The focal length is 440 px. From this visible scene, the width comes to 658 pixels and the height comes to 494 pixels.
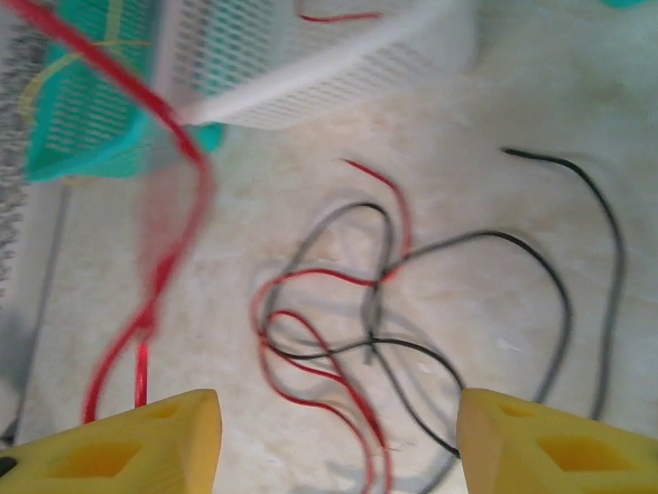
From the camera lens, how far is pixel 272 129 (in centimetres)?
41.4

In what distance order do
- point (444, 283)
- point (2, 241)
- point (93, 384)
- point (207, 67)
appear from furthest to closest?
point (2, 241) > point (93, 384) > point (207, 67) > point (444, 283)

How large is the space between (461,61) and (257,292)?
0.788 feet

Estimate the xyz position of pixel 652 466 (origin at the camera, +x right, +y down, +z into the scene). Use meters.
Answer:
(0.045, 0.031, 0.061)

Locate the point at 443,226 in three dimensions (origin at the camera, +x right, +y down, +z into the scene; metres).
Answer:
(0.075, -0.013, 0.288)

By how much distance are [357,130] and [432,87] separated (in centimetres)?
6.7

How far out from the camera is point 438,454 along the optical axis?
0.26m

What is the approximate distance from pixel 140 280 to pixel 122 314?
0.05 metres

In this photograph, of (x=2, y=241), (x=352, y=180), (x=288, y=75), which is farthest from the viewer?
(x=2, y=241)

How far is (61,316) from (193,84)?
1.412 feet

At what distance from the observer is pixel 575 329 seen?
9.03 inches

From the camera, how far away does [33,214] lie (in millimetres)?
716

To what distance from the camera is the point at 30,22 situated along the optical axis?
72.0 cm

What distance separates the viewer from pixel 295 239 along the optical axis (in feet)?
1.21

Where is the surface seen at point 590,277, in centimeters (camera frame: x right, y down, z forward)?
(13.8, 1.6, 23.0)

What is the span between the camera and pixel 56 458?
6.5 cm

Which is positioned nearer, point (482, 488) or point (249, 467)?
point (482, 488)

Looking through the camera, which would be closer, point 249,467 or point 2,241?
point 249,467

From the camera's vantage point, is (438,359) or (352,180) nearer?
(438,359)

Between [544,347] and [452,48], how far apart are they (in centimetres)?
18.0

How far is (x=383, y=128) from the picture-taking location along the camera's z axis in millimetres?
334

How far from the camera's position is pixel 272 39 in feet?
1.37

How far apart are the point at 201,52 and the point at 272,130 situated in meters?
0.09
